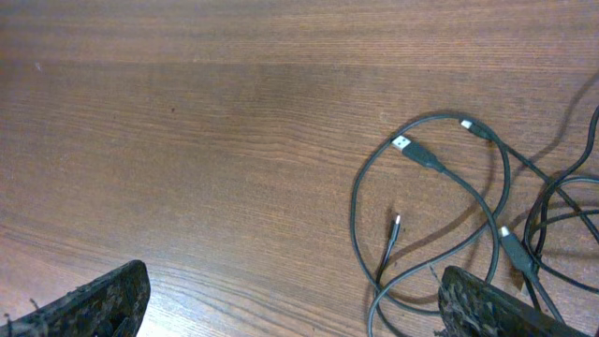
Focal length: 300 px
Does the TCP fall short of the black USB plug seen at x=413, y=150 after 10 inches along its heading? Nope
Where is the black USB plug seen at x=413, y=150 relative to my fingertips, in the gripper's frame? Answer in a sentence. Go 4.0 inches right, 1.1 inches down and 7.1 inches forward.
